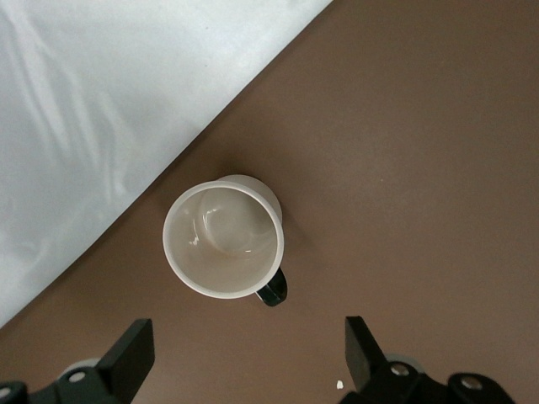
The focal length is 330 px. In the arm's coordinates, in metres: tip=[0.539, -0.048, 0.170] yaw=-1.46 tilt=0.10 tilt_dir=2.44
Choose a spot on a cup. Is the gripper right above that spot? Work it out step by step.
Cup: at (223, 237)
Where the gripper would land: (272, 229)
Error right in the image: about -0.050 m
Error up in the image: about -0.009 m
Image right, in the arm's axes = (cos(yaw), sin(yaw)) = (cos(-1.46), sin(-1.46)) = (0.111, -0.994)
Image up, in the arm's axes = (-sin(yaw), cos(yaw)) = (0.994, 0.111)
Move = error right * image right + error up * image up = -0.050 * (0.111, -0.994) + (-0.009) * (0.994, 0.111) = (-0.014, 0.049) m
New position = tip + move = (0.539, -0.048) + (-0.014, 0.049) = (0.525, 0.001) m
Distance to move = sqrt((-0.014)^2 + 0.049^2) = 0.051 m
Lined up (within 0.02 m)? 0.051 >= 0.02, so no
